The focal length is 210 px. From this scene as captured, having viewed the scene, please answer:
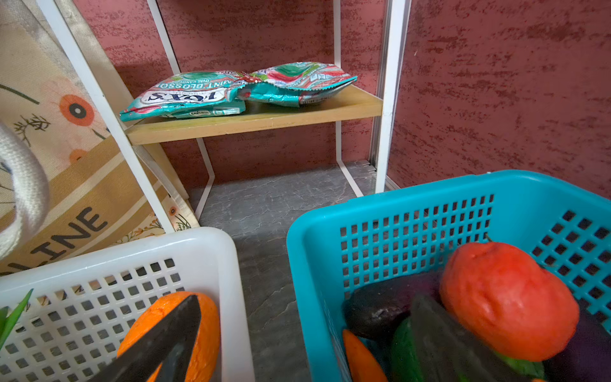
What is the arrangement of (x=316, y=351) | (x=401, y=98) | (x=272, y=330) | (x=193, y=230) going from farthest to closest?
(x=401, y=98), (x=272, y=330), (x=193, y=230), (x=316, y=351)

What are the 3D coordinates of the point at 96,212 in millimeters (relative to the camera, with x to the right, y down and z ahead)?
(-215, 27, 225)

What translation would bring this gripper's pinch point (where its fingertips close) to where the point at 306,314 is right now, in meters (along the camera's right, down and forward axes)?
(0.003, 0.016, 0.024)

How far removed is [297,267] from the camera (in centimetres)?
14.5

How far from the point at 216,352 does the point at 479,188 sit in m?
0.270

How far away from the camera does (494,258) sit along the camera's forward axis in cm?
14.9

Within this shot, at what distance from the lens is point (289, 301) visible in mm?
238

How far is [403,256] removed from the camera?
22.5cm

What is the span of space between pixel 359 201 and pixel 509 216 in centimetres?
16.5

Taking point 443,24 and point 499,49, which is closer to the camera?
point 499,49

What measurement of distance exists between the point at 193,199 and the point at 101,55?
23.5 centimetres

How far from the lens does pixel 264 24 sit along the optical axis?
0.362 metres

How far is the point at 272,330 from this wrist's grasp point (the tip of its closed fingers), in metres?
0.151

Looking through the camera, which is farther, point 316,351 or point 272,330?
point 272,330

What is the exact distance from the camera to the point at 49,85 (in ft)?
0.619

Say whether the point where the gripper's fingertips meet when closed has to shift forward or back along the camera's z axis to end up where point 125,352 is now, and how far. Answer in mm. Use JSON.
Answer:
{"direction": "back", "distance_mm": 29}

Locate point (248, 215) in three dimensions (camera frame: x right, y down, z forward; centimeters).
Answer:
(-9.0, 4.7, 36.3)

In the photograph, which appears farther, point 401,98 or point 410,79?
point 401,98

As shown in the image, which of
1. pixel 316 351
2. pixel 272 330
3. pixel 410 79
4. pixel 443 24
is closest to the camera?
pixel 316 351

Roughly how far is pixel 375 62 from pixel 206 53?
31.8cm

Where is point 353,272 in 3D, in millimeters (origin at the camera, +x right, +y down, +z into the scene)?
(51, 81, 214)

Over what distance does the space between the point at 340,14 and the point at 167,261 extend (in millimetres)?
437

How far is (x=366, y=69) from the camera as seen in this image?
17.15 inches

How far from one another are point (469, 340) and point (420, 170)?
395mm

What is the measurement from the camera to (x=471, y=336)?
6.8 cm

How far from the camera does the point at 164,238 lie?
0.177 metres

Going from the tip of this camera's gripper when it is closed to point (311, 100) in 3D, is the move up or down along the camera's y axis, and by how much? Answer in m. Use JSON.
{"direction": "up", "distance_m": 0.130}
